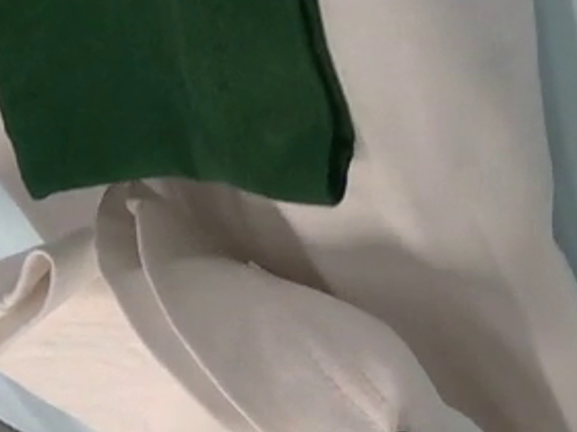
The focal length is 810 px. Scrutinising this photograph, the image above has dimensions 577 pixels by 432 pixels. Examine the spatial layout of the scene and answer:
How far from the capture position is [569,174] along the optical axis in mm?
167

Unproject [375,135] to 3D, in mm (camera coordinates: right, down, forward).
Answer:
(18, -16, 167)

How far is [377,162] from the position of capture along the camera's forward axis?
0.562 ft

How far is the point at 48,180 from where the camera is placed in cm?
23.0

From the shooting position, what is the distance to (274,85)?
0.172 metres

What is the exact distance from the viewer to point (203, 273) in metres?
0.213

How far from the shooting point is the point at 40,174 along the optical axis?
23.0 centimetres

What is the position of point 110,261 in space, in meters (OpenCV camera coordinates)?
(-0.048, 0.013, 0.233)

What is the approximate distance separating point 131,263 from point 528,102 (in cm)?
12.4

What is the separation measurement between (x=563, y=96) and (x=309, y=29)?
0.051 m

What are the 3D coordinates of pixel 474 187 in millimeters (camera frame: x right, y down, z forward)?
(38, -6, 164)

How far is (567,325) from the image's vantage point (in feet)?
0.558

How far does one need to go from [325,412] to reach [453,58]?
0.088 metres

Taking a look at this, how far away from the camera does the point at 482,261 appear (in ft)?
0.570

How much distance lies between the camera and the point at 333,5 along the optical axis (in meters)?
0.152
